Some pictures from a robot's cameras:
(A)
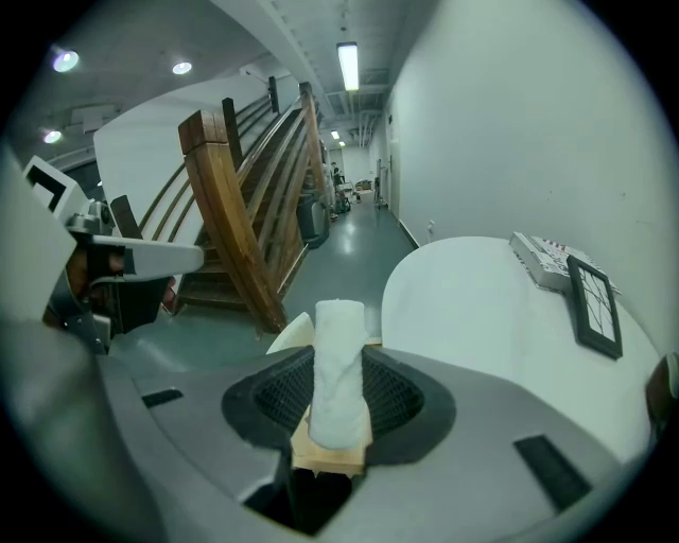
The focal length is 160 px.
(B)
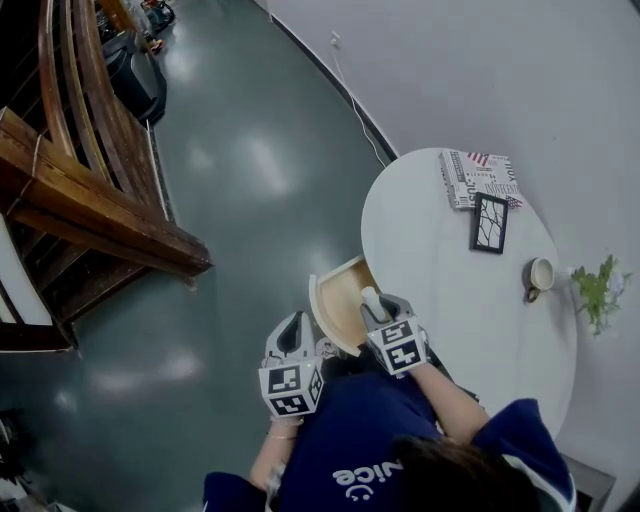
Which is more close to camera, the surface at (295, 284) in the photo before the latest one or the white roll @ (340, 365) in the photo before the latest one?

white roll @ (340, 365) in the photo before the latest one

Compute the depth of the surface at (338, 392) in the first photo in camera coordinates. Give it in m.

0.091

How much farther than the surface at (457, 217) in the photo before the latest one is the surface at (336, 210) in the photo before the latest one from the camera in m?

2.487

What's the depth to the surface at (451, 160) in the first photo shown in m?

0.811

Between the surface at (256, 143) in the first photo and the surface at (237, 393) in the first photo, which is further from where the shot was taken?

surface at (256, 143) in the first photo

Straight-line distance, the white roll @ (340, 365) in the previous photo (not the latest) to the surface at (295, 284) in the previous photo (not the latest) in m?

1.477

